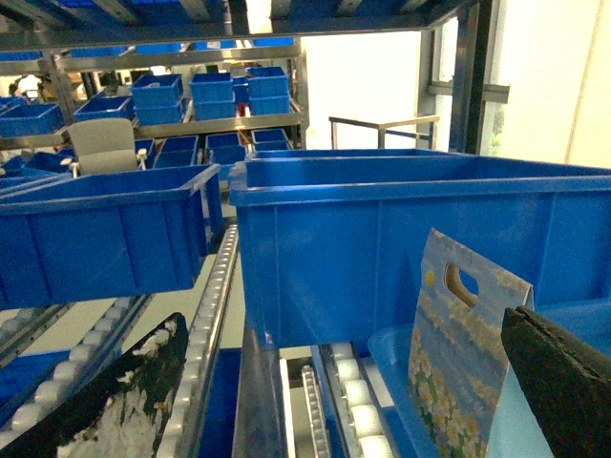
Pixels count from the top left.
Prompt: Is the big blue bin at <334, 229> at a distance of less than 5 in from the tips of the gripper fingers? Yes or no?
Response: no

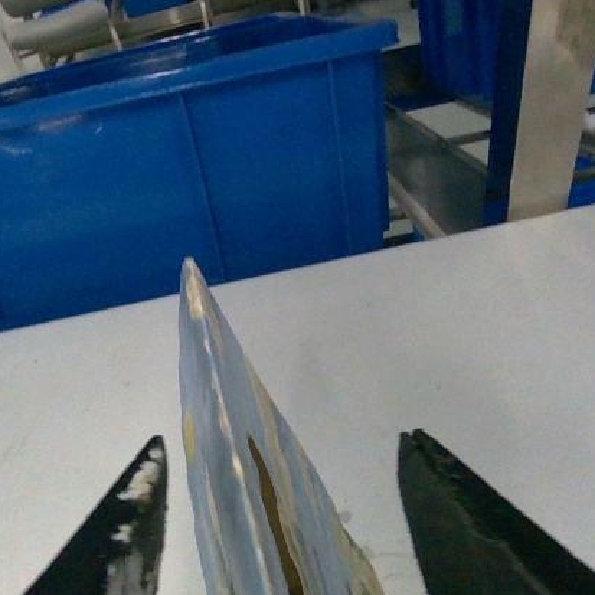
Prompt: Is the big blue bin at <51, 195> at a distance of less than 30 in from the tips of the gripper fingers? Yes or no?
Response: yes

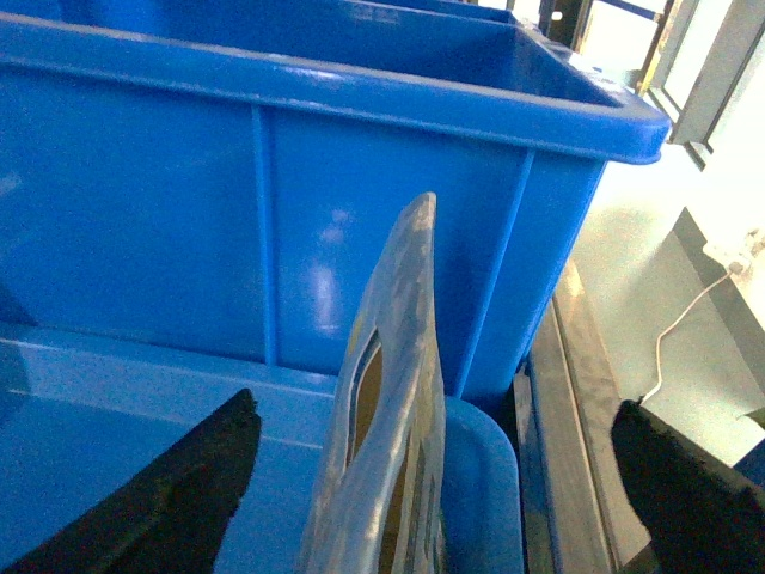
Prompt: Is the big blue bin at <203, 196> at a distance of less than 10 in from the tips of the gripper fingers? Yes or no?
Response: yes

